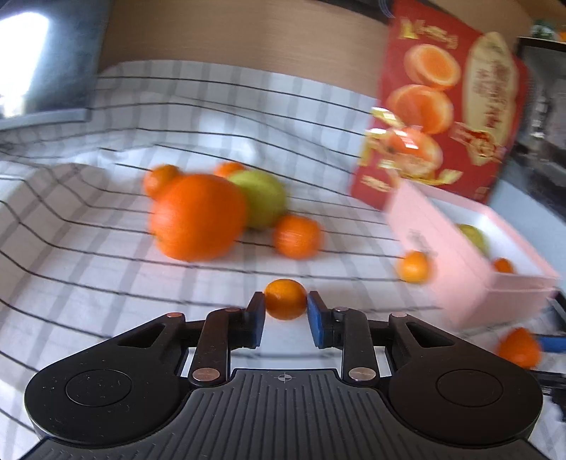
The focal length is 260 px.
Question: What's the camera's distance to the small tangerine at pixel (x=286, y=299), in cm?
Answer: About 14.1 centimeters.

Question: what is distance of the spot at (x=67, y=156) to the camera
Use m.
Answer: 0.281 meters or so.

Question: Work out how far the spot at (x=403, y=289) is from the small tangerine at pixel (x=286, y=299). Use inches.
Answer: Best guess: 5.8 inches.

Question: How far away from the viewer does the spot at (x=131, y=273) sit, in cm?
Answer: About 17.9 centimeters from the camera.

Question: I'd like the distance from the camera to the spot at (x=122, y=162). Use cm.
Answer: Depth: 28.6 centimeters.

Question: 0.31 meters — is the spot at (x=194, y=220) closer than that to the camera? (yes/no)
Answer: yes

